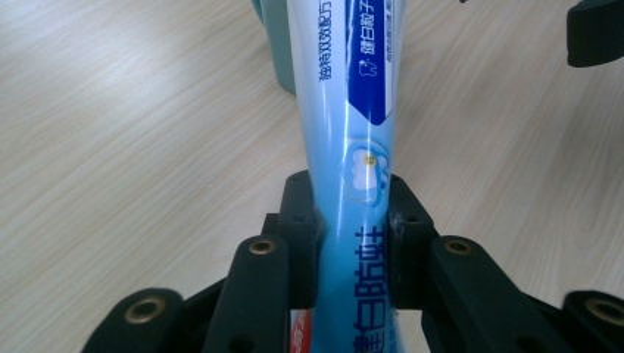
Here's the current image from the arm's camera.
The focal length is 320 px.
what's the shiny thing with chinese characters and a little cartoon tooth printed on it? It looks like a tube of toothpaste.
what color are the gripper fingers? The gripper fingers are black.
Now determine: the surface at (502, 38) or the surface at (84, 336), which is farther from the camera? surface at (502, 38)
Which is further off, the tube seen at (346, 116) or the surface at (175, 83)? surface at (175, 83)
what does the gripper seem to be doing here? gripping an item above the table
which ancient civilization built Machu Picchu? the Inca
